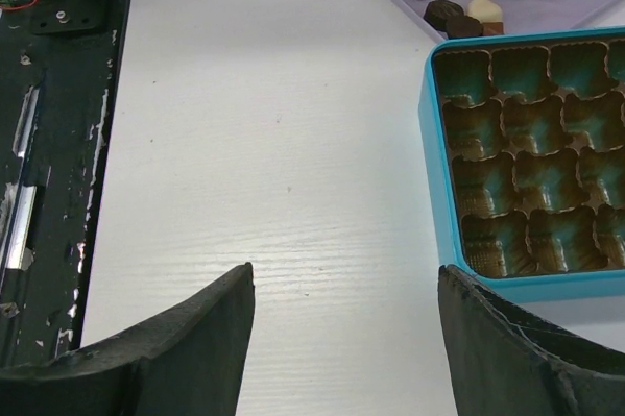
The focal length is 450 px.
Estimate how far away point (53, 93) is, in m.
0.395
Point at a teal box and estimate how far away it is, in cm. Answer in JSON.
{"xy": [593, 200], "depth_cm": 28.4}
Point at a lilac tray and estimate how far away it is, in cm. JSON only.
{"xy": [568, 4], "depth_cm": 40.5}
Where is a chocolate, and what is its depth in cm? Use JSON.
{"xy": [441, 9], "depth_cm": 39.3}
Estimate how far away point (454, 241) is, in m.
0.273
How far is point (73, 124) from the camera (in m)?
0.382
